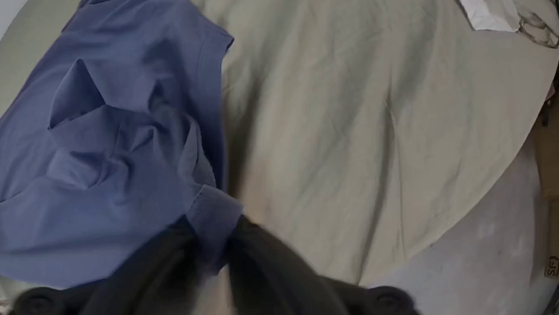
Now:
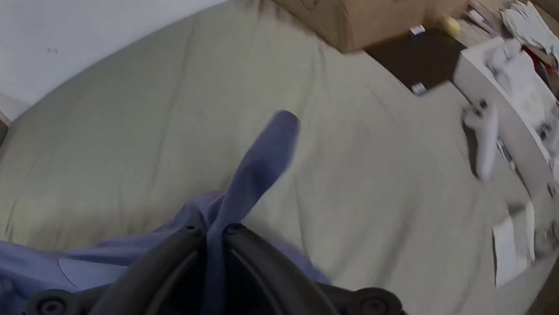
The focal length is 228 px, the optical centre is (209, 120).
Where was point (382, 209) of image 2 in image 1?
out of view
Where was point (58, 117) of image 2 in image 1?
[17, 31]
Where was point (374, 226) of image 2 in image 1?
out of view
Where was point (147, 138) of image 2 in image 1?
out of view
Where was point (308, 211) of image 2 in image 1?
out of view
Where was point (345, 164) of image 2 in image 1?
out of view
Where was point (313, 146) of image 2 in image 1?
out of view
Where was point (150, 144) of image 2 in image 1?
out of view
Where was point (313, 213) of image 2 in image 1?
out of view
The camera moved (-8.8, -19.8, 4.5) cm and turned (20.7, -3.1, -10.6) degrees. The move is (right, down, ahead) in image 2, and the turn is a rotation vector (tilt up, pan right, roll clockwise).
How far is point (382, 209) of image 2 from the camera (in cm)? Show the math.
Match in image 1: out of view, so can't triangulate
Estimated depth ≈ 20.9 cm
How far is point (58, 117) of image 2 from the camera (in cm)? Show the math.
Match in image 1: (17, 31)
Lens distortion: too large to triangulate
Estimated depth ≈ 69.8 cm
